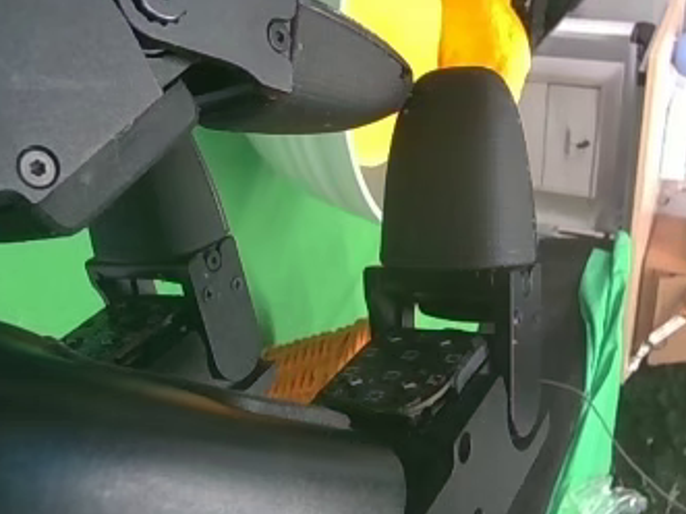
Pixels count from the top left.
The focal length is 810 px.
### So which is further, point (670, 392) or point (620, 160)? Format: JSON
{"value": "point (670, 392)"}

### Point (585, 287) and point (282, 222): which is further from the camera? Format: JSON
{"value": "point (585, 287)"}

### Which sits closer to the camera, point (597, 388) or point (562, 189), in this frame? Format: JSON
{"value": "point (597, 388)"}

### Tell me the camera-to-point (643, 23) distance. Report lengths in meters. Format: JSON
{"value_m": 1.94}

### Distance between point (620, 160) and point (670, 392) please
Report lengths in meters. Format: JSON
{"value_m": 1.95}

